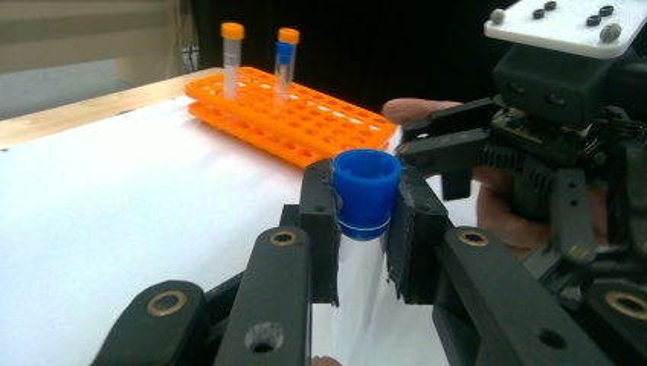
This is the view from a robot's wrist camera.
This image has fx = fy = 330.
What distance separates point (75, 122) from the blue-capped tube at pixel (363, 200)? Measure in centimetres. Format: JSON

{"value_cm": 46.4}

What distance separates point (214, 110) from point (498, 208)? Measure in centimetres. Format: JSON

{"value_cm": 33.9}

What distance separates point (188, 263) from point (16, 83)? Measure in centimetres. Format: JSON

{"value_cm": 228.6}

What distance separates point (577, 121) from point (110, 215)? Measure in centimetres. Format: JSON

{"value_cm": 32.6}

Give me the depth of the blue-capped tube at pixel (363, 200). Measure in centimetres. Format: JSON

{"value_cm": 9.5}

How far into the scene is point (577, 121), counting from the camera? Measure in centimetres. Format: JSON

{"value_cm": 15.0}

